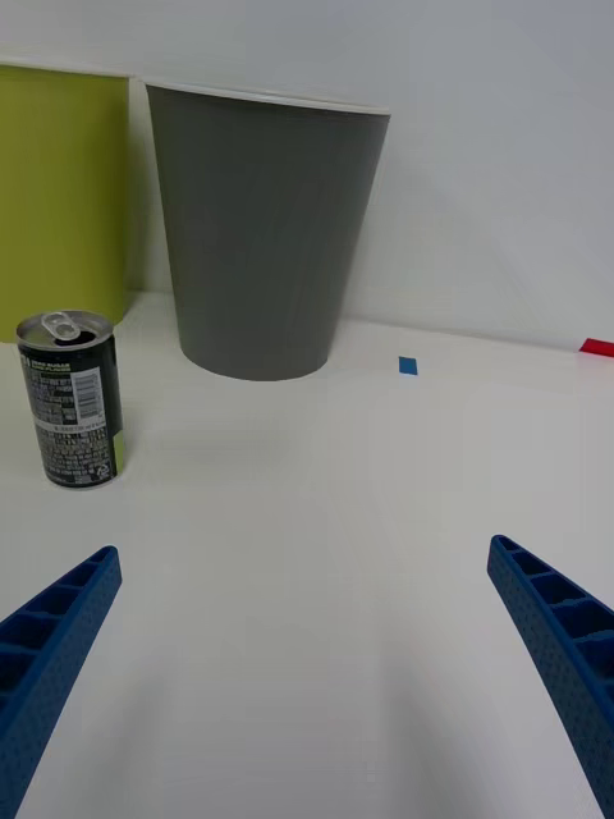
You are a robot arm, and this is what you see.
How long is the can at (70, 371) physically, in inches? I'd guess 4.3 in.
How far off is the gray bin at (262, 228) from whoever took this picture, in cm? The depth is 38.4 cm.
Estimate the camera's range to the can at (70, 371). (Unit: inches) Maybe 10.9 in.
